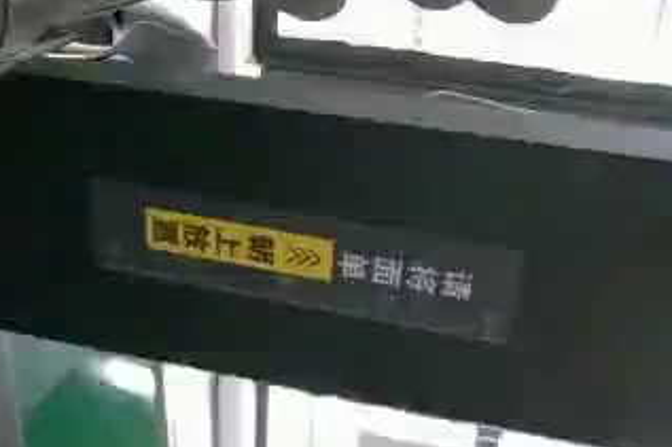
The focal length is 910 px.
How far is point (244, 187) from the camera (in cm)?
40.2
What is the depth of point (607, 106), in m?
2.216
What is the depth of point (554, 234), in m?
0.373
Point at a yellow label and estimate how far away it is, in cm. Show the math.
Location: (191, 236)
Endpoints: (144, 228), (334, 261)
Span in pixels = √((334 − 144)² + (261 − 228)²) = 193 px
Real span ≈ 9.1 cm
Distance from the camera = focal length × real span / span in pixels = 910 × 9.1 / 193 = 42.9 cm
